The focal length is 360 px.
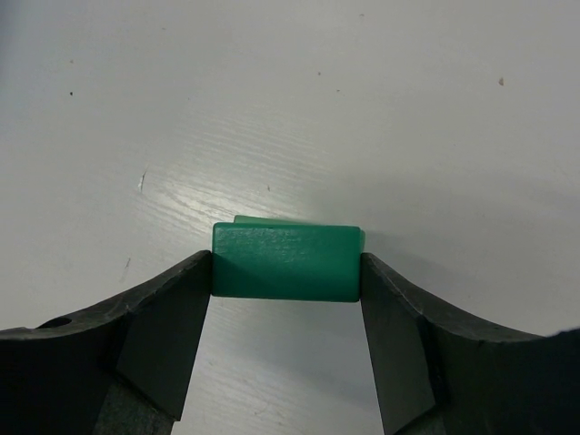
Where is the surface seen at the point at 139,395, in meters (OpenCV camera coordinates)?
(-0.036, 0.042, 0.085)

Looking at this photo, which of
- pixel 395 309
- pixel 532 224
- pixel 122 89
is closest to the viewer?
pixel 395 309

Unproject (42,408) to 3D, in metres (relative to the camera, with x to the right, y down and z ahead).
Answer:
(-0.040, 0.031, 0.058)

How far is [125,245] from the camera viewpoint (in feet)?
0.742

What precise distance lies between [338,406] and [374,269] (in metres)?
0.130

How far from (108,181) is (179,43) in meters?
0.099

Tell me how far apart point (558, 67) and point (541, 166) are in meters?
0.060

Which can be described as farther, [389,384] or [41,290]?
[41,290]

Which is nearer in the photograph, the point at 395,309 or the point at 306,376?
the point at 395,309

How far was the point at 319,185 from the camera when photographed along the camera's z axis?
0.707ft

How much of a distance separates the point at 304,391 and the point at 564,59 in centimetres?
25.0

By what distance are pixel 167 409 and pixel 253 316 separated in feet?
0.376

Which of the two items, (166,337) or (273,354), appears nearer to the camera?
(166,337)

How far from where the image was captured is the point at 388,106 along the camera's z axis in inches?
8.39

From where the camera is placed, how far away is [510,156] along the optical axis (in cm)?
20.5

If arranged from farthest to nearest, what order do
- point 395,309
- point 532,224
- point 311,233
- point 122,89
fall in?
point 122,89 → point 532,224 → point 311,233 → point 395,309

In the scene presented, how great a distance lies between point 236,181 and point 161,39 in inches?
4.12

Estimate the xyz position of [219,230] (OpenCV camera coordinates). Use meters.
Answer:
(-0.028, 0.005, 0.143)

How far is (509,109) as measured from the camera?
0.206 metres

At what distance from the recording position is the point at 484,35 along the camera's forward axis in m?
0.209

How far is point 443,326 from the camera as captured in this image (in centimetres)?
7.3

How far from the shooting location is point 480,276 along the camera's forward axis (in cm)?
20.5

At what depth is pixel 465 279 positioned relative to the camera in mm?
206
